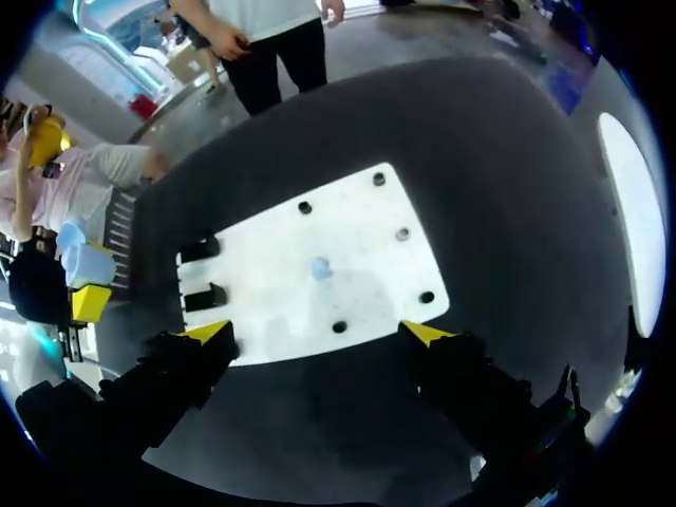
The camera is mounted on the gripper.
When you look at this picture and think about how far things are from the camera, which would you say is nearer, the surface at <172, 181> or the surface at <479, 264>? -> The surface at <479, 264>.
Where in the image do you see a white board, and how far from the camera (in cm)? -> <359, 227>, 21.1 cm
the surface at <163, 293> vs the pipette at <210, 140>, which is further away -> Not in view.
